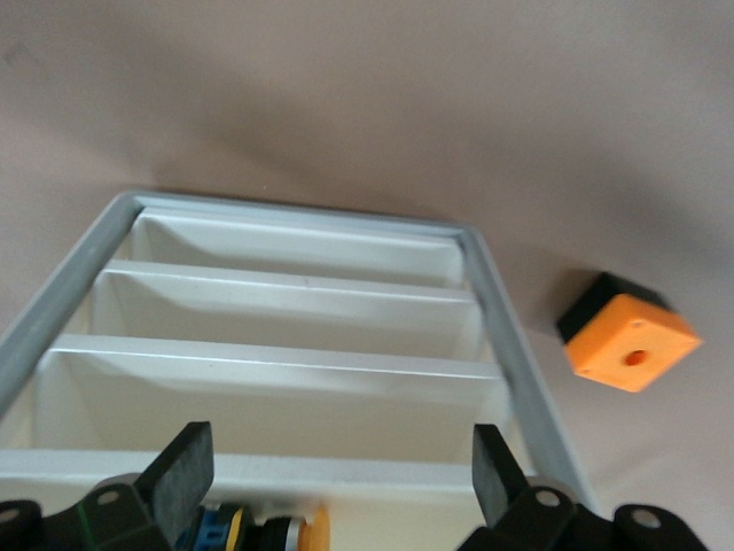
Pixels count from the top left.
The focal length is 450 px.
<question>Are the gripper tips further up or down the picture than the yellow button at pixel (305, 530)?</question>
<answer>Up.</answer>
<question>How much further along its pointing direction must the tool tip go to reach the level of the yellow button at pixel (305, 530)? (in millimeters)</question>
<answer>~39 mm.</answer>
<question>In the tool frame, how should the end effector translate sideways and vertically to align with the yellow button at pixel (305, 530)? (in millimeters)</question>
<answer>Left: 20 mm, then down: 60 mm.</answer>
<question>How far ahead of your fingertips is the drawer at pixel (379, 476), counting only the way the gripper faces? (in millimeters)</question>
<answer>~35 mm.</answer>
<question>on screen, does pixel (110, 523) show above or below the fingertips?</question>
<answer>Below.</answer>
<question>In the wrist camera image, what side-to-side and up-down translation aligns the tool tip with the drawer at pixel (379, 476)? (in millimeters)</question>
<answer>Right: 14 mm, then down: 30 mm.</answer>
